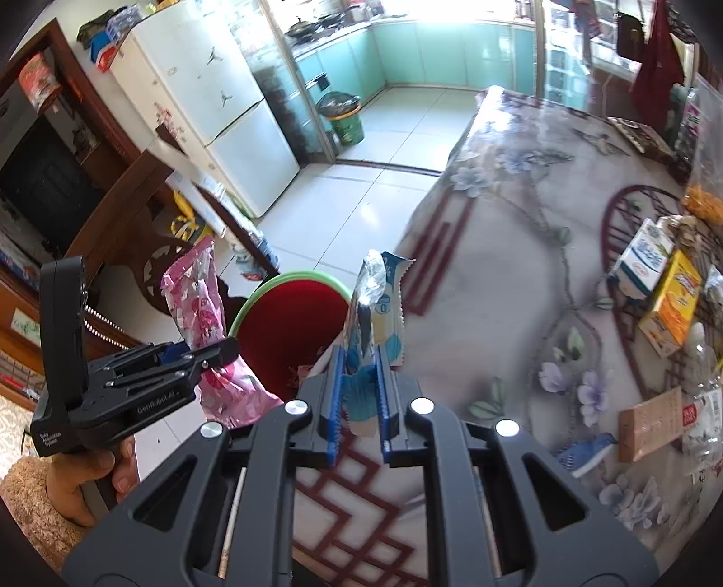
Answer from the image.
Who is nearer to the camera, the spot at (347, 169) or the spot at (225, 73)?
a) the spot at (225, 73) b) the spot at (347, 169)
a)
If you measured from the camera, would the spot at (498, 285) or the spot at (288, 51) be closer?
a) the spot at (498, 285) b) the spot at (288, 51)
a)
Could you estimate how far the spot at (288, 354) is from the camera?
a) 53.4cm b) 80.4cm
a)
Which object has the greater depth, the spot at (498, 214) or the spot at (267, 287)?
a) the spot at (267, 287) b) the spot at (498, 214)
a)
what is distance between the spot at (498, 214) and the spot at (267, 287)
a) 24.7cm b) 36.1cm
b)
